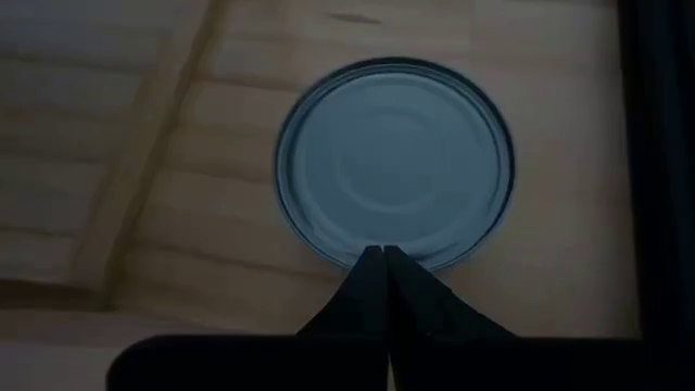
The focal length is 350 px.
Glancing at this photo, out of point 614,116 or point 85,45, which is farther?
point 85,45

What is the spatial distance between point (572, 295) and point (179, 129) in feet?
0.616

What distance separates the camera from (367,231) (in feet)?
0.397

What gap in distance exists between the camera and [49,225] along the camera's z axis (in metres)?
0.165

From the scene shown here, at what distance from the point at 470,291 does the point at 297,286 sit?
0.069m

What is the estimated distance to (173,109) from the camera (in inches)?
6.94

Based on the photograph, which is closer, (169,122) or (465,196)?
(465,196)

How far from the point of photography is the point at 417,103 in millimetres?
128

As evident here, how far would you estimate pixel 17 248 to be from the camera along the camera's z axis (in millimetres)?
163

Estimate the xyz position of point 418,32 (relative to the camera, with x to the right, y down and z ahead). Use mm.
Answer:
(34, -84, 179)

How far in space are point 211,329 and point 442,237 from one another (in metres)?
0.099

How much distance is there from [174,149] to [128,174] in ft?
0.076

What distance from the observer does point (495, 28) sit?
0.175 meters

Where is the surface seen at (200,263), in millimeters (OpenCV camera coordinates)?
(-65, 28, 152)

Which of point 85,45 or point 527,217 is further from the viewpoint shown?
point 85,45

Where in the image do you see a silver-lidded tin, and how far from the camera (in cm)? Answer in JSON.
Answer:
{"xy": [393, 163], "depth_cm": 12.5}

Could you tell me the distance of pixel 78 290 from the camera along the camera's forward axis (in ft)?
0.504

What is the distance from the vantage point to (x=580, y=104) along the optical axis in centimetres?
15.7
